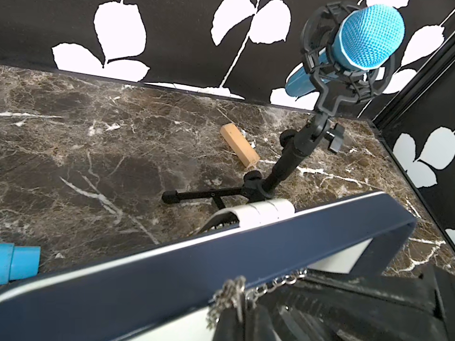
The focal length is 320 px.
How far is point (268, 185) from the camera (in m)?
0.342
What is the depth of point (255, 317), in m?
0.087
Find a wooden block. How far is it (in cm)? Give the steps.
Pixel: (240, 151)
Edge pixels: (224, 125), (254, 165)
Size in the image = √((254 − 224)² + (165 − 125)²) = 50 px
Actual size ≈ 7.8 cm
Distance from the camera = focal length × actual size ÷ size in the image = 320 × 7.8 ÷ 50 = 49.9 cm
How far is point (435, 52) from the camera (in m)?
0.717
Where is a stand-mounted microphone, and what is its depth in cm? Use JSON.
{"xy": [369, 36], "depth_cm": 25.4}
